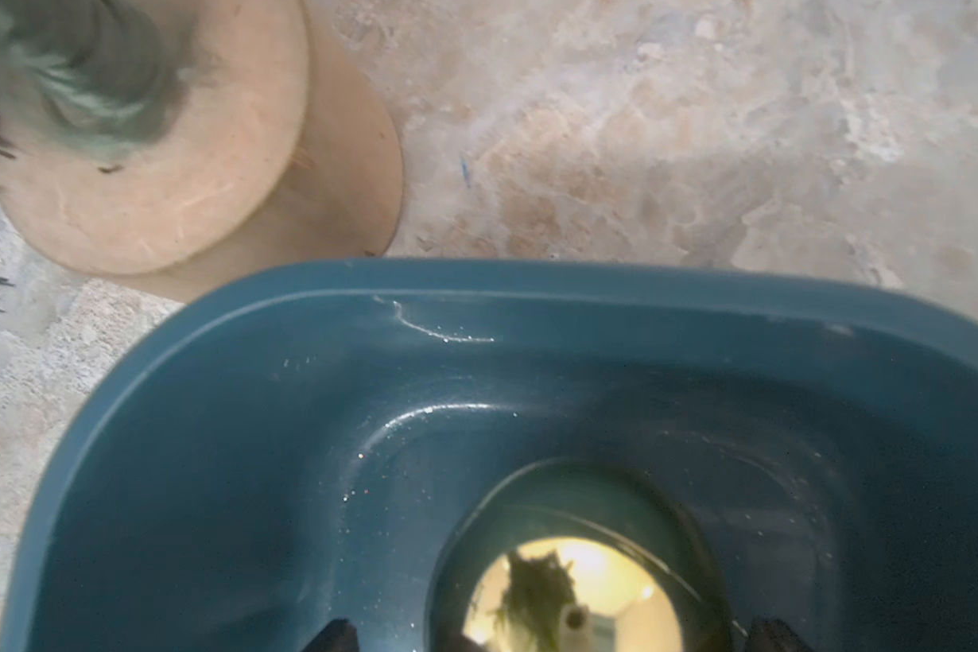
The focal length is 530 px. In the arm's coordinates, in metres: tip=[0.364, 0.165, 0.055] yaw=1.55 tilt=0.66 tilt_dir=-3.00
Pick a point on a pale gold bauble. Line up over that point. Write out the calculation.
Pale gold bauble: at (580, 619)
Where the gripper would land: (553, 643)
Offset right in the picture: about 0.005 m
Offset up in the picture: about 0.007 m
Picture right, in the arm's axes = (cos(yaw), sin(yaw)) = (cos(1.55), sin(1.55)) = (0.021, 1.000)
Picture up, in the arm's axes = (-sin(yaw), cos(yaw)) = (-1.000, 0.021)
Move = offset right * picture right + offset up * picture up = 0.005 * (0.021, 1.000) + 0.007 * (-1.000, 0.021) = (-0.007, 0.005) m
New position = tip + move = (0.364, 0.165) + (-0.007, 0.005) = (0.357, 0.170) m
Distance to move = sqrt((-0.007)^2 + 0.005^2) = 0.009 m
Lined up already (within 0.02 m)? 0.009 < 0.02, so yes
